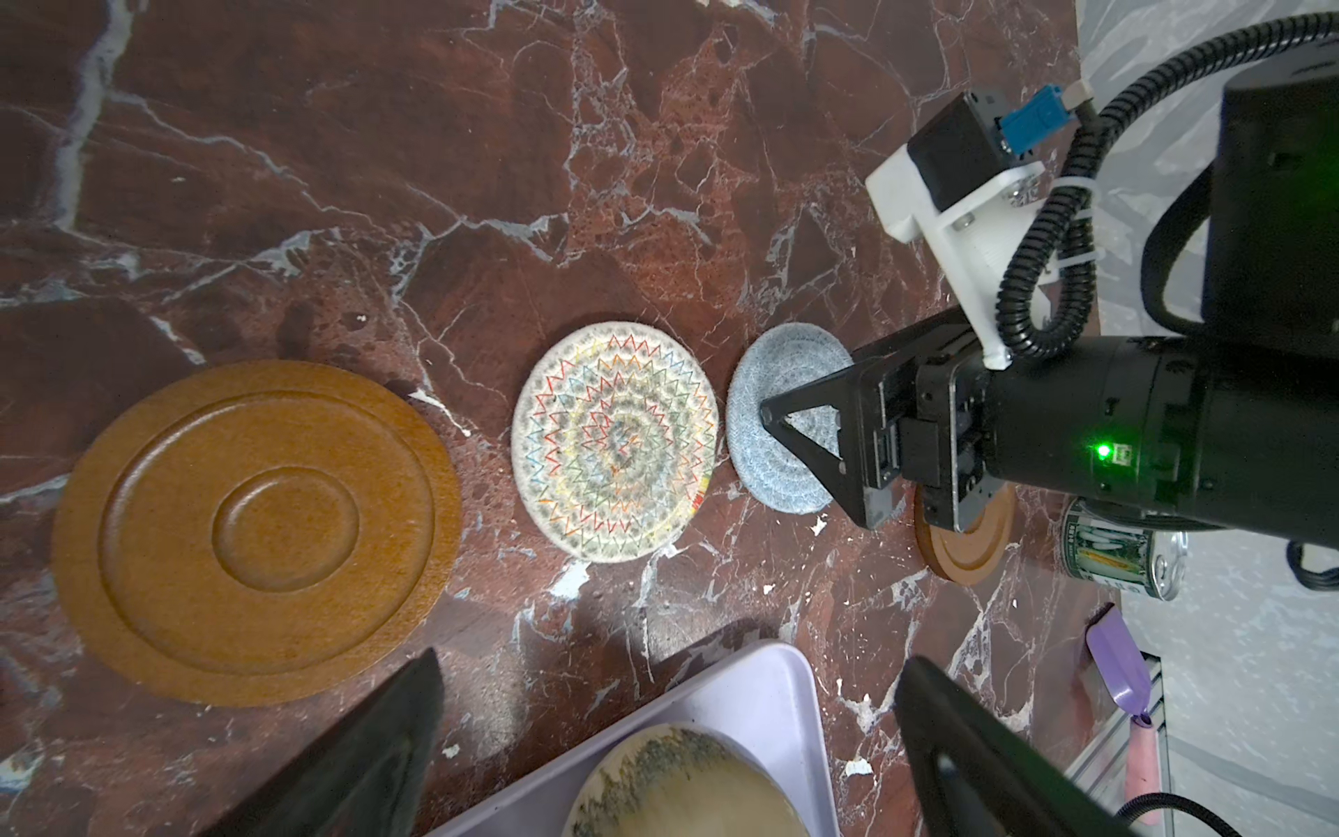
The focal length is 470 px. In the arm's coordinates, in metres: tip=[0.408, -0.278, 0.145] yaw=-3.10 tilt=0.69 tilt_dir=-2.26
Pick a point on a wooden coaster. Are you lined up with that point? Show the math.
Wooden coaster: at (258, 536)
Going straight down, the gripper lands at: (524, 546)
Offset right in the picture ≈ -0.090 m
Offset up in the picture ≈ 0.015 m
Picture right, in the arm's axes = (cos(yaw), sin(yaw)) = (cos(-3.10), sin(-3.10)) = (-0.999, -0.042)
Picture up, in the arm's axes = (-sin(yaw), cos(yaw)) = (0.042, -0.999)
Move = offset right * picture right + offset up * picture up = -0.090 * (-0.999, -0.042) + 0.015 * (0.042, -0.999) = (0.091, -0.011) m
New position = tip + move = (0.408, -0.278) + (0.091, -0.011) = (0.499, -0.289) m
Distance to move = sqrt(0.091^2 + (-0.011)^2) = 0.092 m
Lined up (within 0.02 m)? 0.092 >= 0.02, so no
